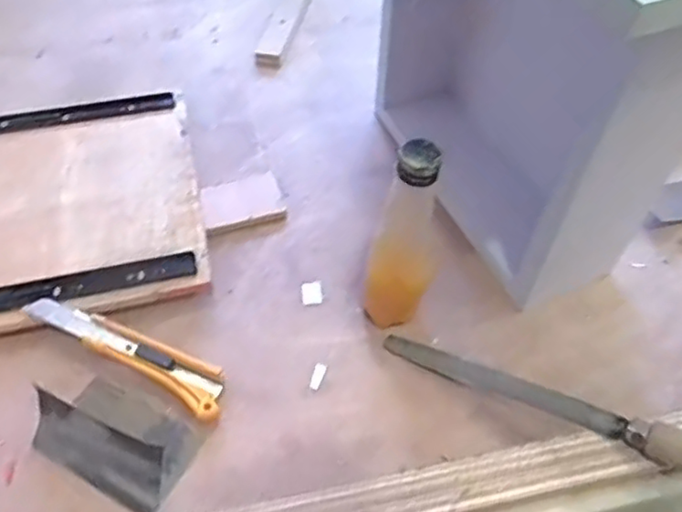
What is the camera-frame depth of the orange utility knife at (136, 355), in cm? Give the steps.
Edge pixels: (30, 303), (219, 416)
Physical size parallel to the image plane ≈ 17.9 cm
Apparent size = √((219 − 30)² + (416 − 303)²) = 220 px
Focal length ≈ 630 px
Depth = focal length × physical size / apparent size = 630 × 17.9 / 220 = 51.3 cm
